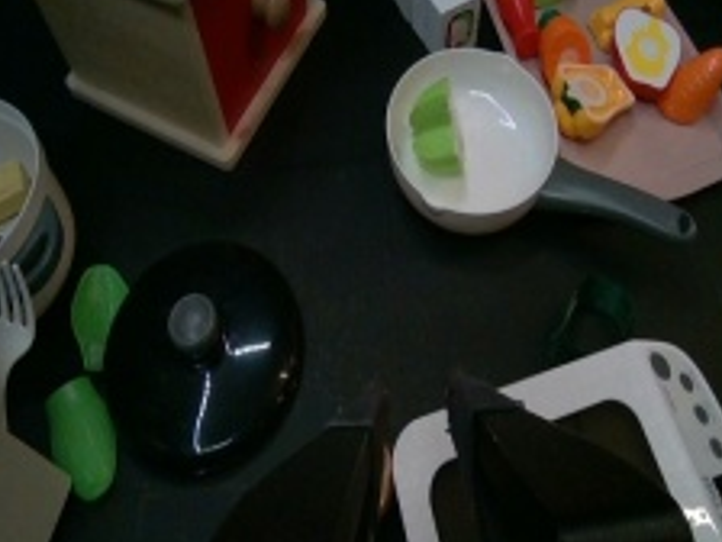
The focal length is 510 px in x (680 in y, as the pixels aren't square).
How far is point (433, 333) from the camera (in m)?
0.32
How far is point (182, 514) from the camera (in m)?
0.27
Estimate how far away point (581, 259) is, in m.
0.35
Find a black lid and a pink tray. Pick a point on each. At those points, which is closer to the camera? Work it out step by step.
Black lid: at (204, 356), depth ≈ 28.2 cm
Pink tray: at (646, 150), depth ≈ 38.4 cm
Compare the depths: 28.2 < 38.4
Answer: black lid
